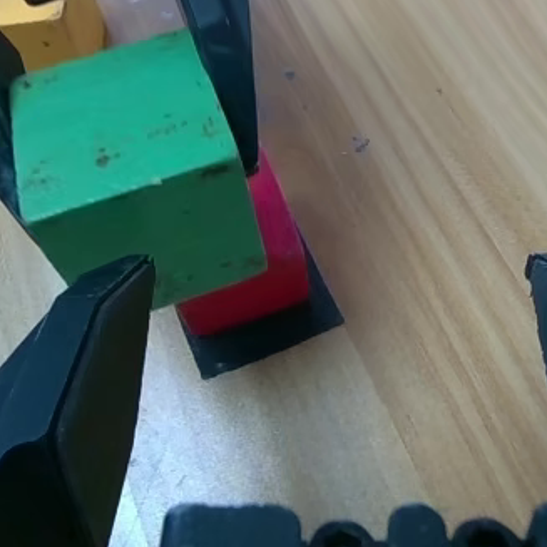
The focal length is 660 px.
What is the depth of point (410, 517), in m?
0.063
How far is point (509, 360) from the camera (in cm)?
20.8
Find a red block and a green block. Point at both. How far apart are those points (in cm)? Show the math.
Red block: at (280, 281), depth ≈ 21.4 cm
Green block: at (134, 164), depth ≈ 12.3 cm
Difference in the image plane ≈ 3.9 cm
Depth difference = 21.4 - 12.3 = 9.1 cm
Total distance = sqrt(difference in the image plane^2 + depth difference^2) = sqrt(3.9^2 + 9.1^2) = 9.9 cm
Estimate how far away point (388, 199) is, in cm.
23.7
